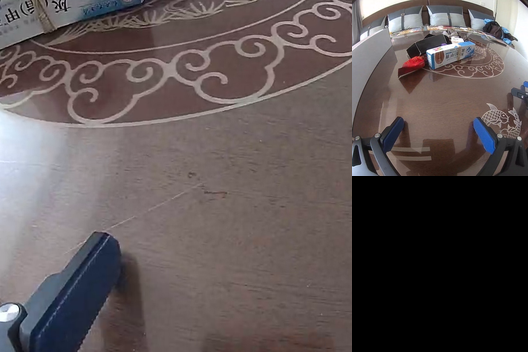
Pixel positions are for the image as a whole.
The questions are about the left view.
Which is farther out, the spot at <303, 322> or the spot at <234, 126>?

the spot at <234, 126>

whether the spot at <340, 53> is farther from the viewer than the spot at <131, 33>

no

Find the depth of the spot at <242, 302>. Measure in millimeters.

~107 mm

